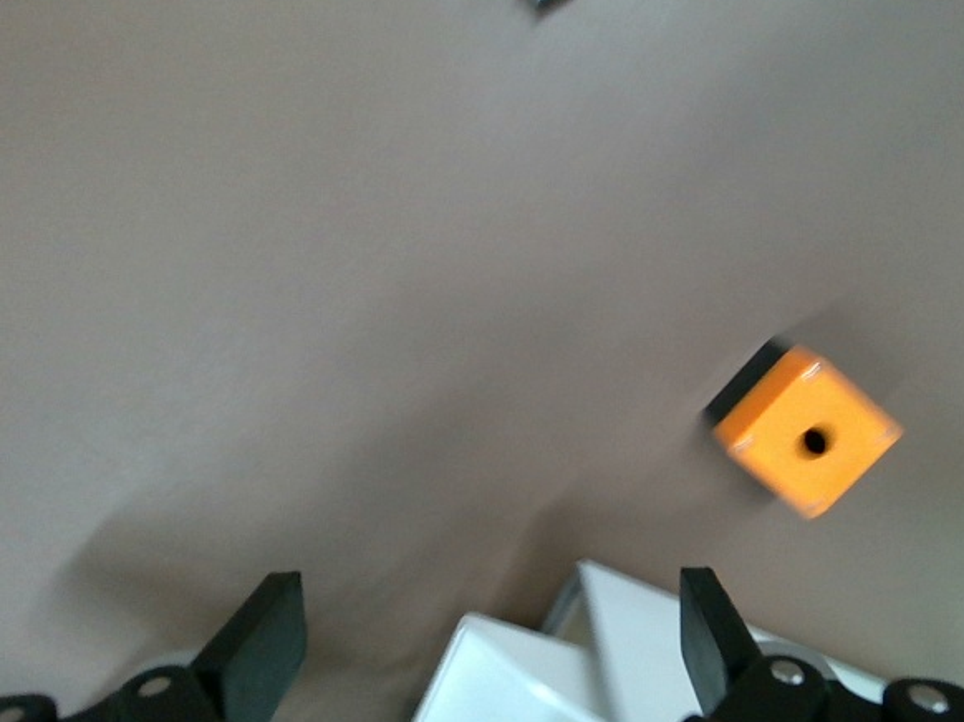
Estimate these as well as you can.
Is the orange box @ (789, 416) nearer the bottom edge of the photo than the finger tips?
No.
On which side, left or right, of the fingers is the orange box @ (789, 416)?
The orange box is positioned to the gripper's right.
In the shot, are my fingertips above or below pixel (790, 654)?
The fingertips appear above pixel (790, 654) in the shot.
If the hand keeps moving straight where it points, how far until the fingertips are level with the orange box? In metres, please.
Ignoring sideways offset, the orange box is ahead of the fingertips along the tool axis by 0.221 m.
